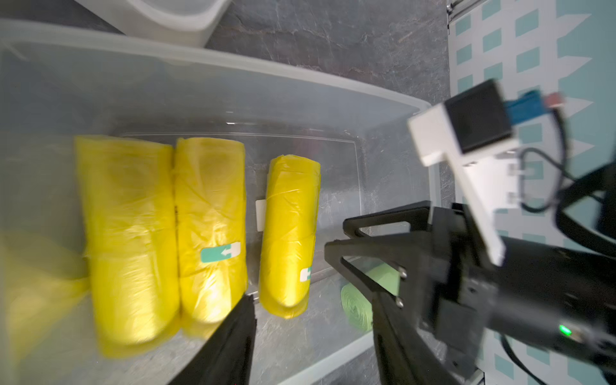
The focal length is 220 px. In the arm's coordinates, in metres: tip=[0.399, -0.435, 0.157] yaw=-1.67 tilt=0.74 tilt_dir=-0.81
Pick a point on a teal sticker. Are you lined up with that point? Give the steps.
Teal sticker: pixel (212, 254)
Where the gripper would land if it went straight down: (239, 250)
Gap right in the image ≈ -0.030 m
Gap up in the image ≈ 0.010 m
Image right, in the arm's axes = (cos(yaw), sin(yaw)) = (cos(-1.67), sin(-1.67)) = (-0.099, -0.995)
Image up, in the arm's axes = (-sin(yaw), cos(yaw)) = (0.995, -0.099)
Move = gap right × image right + gap up × image up = -0.030 × (-0.099, -0.995) + 0.010 × (0.995, -0.099) = (0.013, 0.029) m
Goal = tip + move = (0.399, -0.435) + (0.013, 0.029) = (0.412, -0.406) m
Length of the move = √(0.013² + 0.029²) = 0.032 m
Lined up (within 0.02 m)? 0.032 ≥ 0.02, so no
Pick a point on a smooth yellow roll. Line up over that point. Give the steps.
Smooth yellow roll: pixel (123, 167)
Where the gripper would land if it went straight down: (239, 250)
Gap right in the image ≈ -0.081 m
Gap up in the image ≈ 0.063 m
Image right, in the arm's axes = (cos(yaw), sin(yaw)) = (cos(-1.67), sin(-1.67)) = (-0.099, -0.995)
Image up, in the arm's axes = (-sin(yaw), cos(yaw)) = (0.995, -0.099)
Move = gap right × image right + gap up × image up = -0.081 × (-0.099, -0.995) + 0.063 × (0.995, -0.099) = (0.071, 0.074) m
Goal = tip + move = (0.399, -0.435) + (0.071, 0.074) = (0.470, -0.361) m
Length of the move = √(0.071² + 0.074²) = 0.103 m
Lined up before moving (within 0.02 m)? 0.103 ≥ 0.02, so no
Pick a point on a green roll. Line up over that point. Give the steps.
Green roll: pixel (360, 305)
Where the gripper would land if it went straight down: (239, 250)
Gap right in the image ≈ 0.125 m
Gap up in the image ≈ -0.063 m
Image right, in the arm's axes = (cos(yaw), sin(yaw)) = (cos(-1.67), sin(-1.67)) = (-0.099, -0.995)
Image up, in the arm's axes = (-sin(yaw), cos(yaw)) = (0.995, -0.099)
Move = gap right × image right + gap up × image up = 0.125 × (-0.099, -0.995) + (-0.063) × (0.995, -0.099) = (-0.075, -0.118) m
Goal = tip + move = (0.399, -0.435) + (-0.075, -0.118) = (0.324, -0.553) m
Length of the move = √((-0.075)² + (-0.118)²) = 0.140 m
Lined up before moving (within 0.02 m)? 0.140 ≥ 0.02, so no
